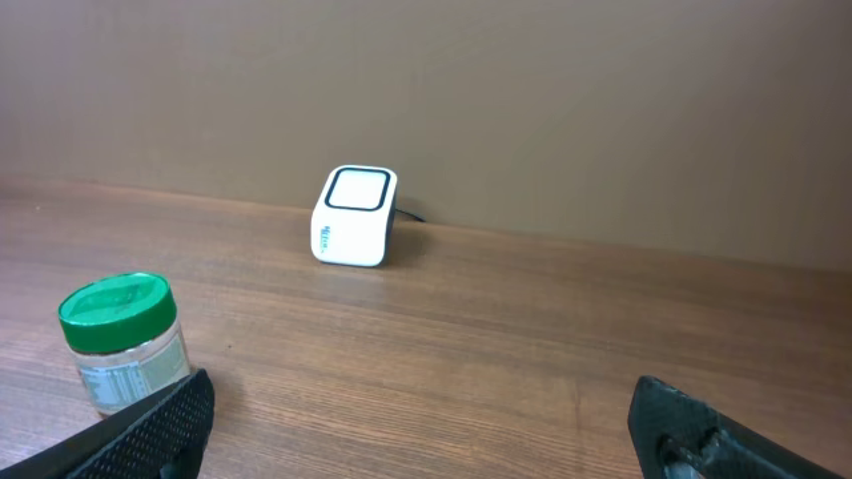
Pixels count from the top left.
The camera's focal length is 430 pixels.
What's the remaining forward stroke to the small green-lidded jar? 14.6 cm
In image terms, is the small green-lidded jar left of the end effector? yes
